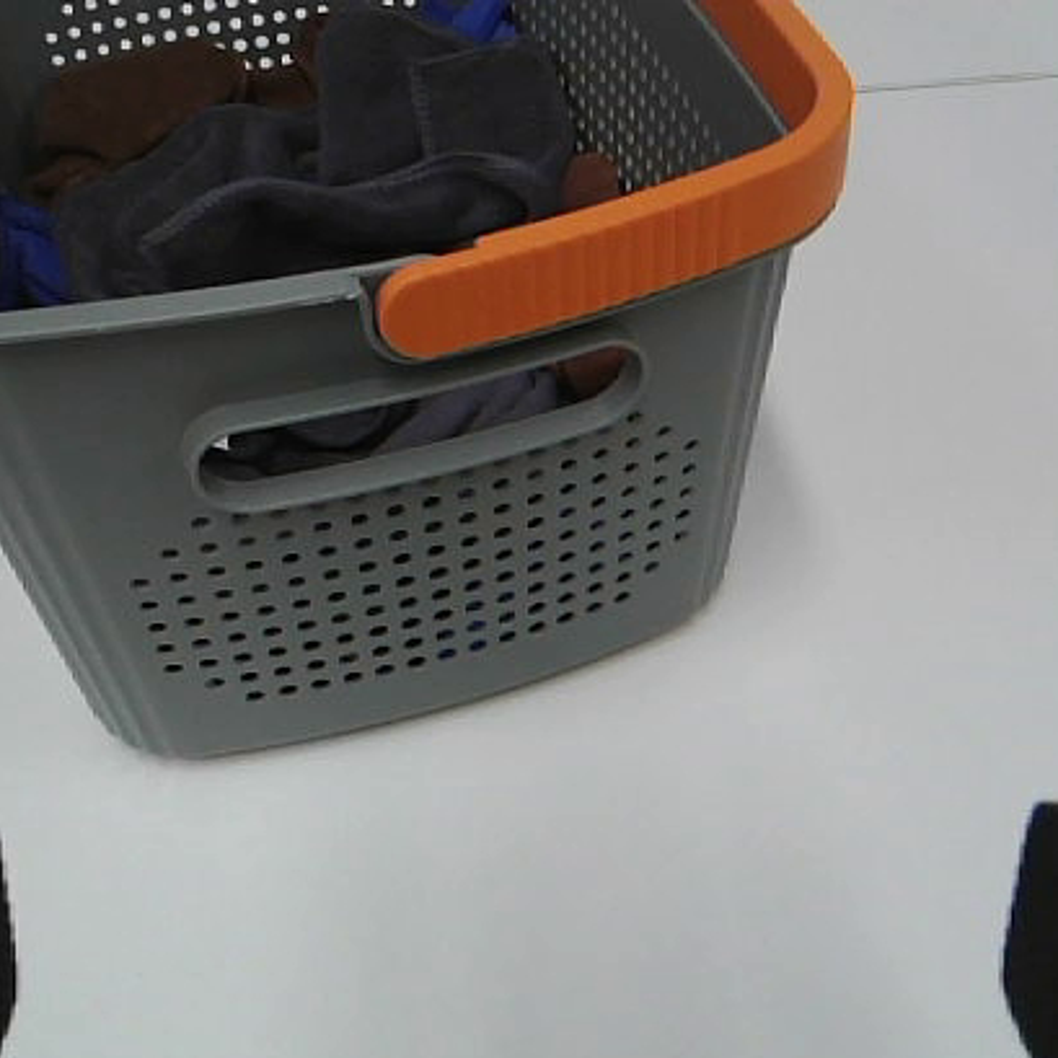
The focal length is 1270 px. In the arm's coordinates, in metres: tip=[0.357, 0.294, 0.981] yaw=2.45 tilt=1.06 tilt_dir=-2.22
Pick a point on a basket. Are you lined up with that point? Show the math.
Basket: at (438, 570)
Where the gripper would land if lowered vertically: below the picture
Offset right in the picture ≈ -0.028 m
Offset up in the picture ≈ 0.186 m
Picture right, in the arm's axes = (cos(yaw), sin(yaw)) = (cos(2.45), sin(2.45)) = (-0.770, 0.638)
Picture up, in the arm's axes = (-sin(yaw), cos(yaw)) = (-0.638, -0.770)
Move = offset right * picture right + offset up * picture up = -0.028 * (-0.770, 0.638) + 0.186 * (-0.638, -0.770) = (-0.097, -0.161) m
New position = tip + move = (0.357, 0.294) + (-0.097, -0.161) = (0.260, 0.133) m
Distance to move = sqrt((-0.097)^2 + (-0.161)^2) = 0.188 m
Lined up (within 0.02 m)? 0.188 >= 0.02, so no
